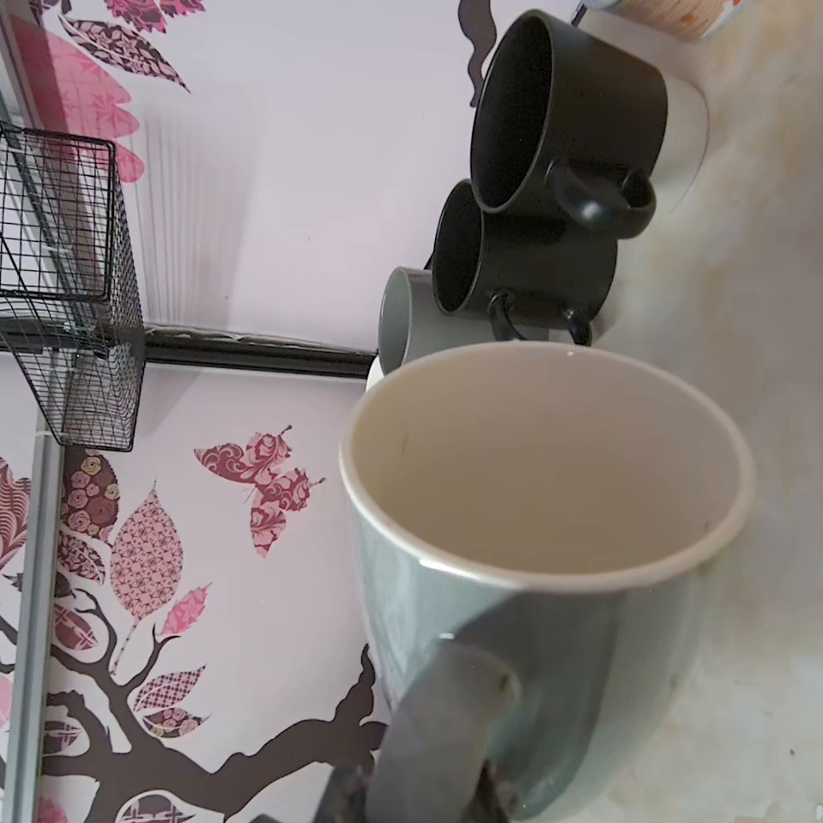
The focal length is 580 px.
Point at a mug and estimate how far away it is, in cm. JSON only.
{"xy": [590, 129], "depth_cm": 27.5}
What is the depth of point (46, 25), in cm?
45.2
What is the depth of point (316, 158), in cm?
58.6
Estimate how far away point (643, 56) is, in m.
0.352
